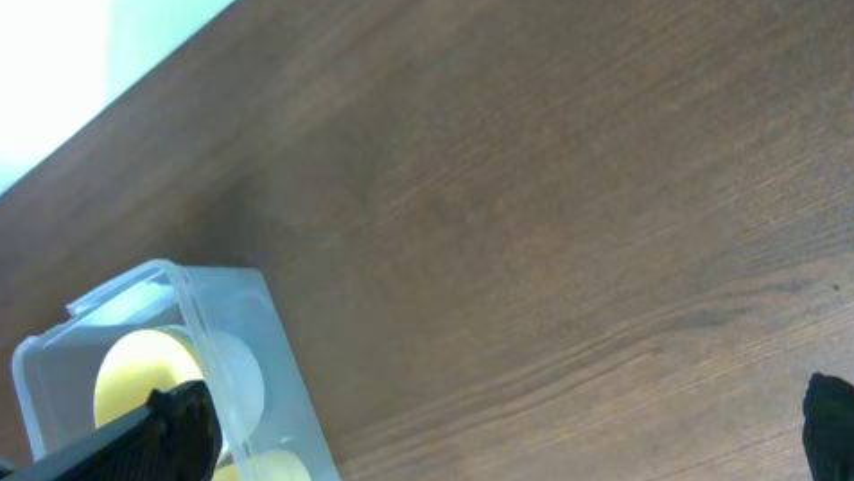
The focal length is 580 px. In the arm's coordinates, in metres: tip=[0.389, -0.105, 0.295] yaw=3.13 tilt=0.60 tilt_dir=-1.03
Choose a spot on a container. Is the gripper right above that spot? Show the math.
Container: at (205, 302)
Where the gripper would land: (655, 287)
Offset right in the picture ≈ -0.304 m
Offset up in the picture ≈ -0.017 m
Picture right, in the arm's axes = (cos(yaw), sin(yaw)) = (cos(3.13), sin(3.13)) = (-1.000, 0.012)
Picture up, in the arm's axes = (-sin(yaw), cos(yaw)) = (-0.012, -1.000)
Move = offset right · picture right + offset up · picture up = -0.304 · (-1.000, 0.012) + (-0.017) · (-0.012, -1.000) = (0.304, 0.013) m
Target = tip + move = (0.389, -0.105) + (0.304, 0.013) = (0.693, -0.092) m
Length of the move = √(0.304² + 0.013²) = 0.304 m
Lined up (within 0.02 m)? 0.304 ≥ 0.02, so no
